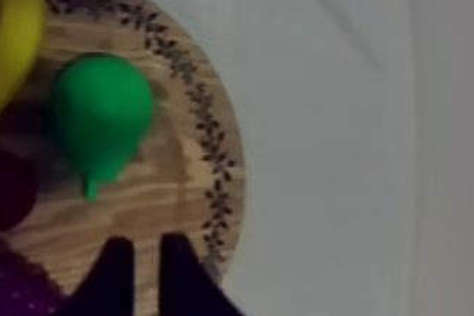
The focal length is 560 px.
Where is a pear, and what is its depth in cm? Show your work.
Pixel: (100, 113)
Endpoints: (77, 59), (128, 162)
Size in the image = √((128 − 77)² + (162 − 59)²) = 115 px
Real size ≈ 7.2 cm
Depth = focal length × real size / size in the image = 560 × 7.2 / 115 = 35.1 cm
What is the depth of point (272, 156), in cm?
43.9
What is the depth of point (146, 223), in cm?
39.5
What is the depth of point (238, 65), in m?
0.423
